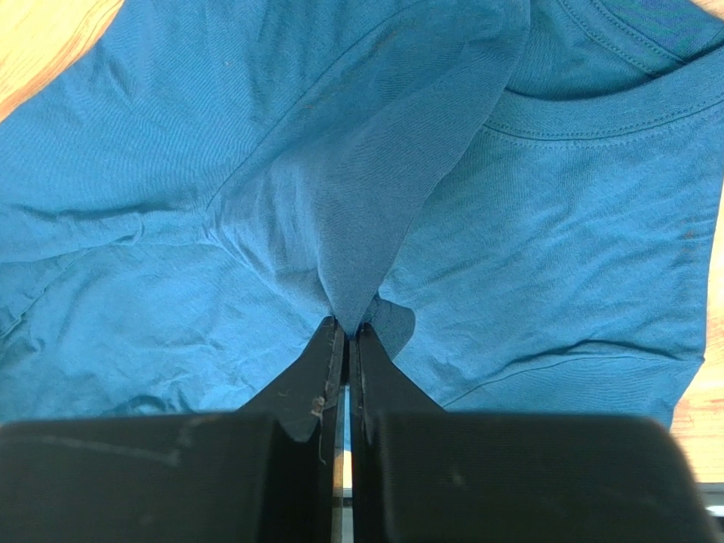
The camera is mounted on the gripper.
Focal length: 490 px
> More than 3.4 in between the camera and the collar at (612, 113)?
yes
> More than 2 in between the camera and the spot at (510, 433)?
no
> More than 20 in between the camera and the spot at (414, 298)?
no
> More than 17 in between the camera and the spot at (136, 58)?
no
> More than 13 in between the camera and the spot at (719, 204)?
no
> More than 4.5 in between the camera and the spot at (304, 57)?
yes
